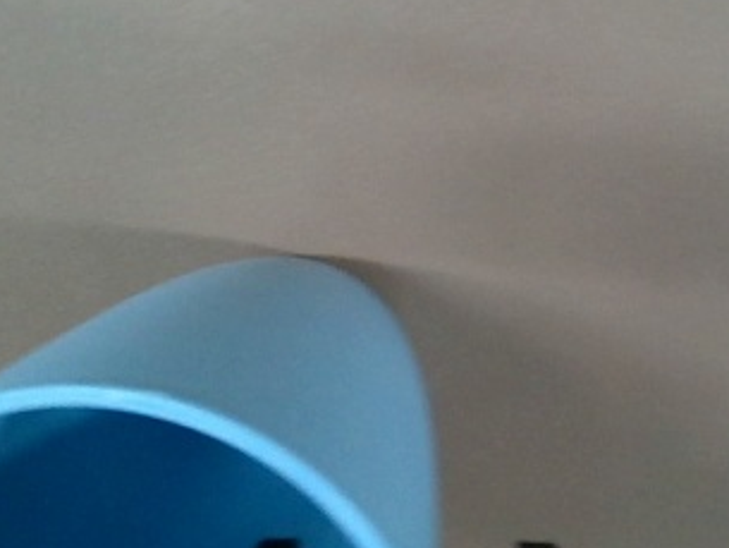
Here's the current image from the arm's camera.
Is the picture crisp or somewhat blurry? Somewhat blurry
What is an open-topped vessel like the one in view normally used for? Holding drinks
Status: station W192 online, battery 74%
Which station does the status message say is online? W192
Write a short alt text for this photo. A blue, hollow, cup-like object seen up close against a plain beige-brown surface.
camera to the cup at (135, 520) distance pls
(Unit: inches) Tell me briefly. The camera is 7.5 inches from the cup at (135, 520).
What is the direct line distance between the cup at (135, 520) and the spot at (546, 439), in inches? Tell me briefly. It's about 3.5 inches.
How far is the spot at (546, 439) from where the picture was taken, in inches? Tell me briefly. Around 8.3 inches.
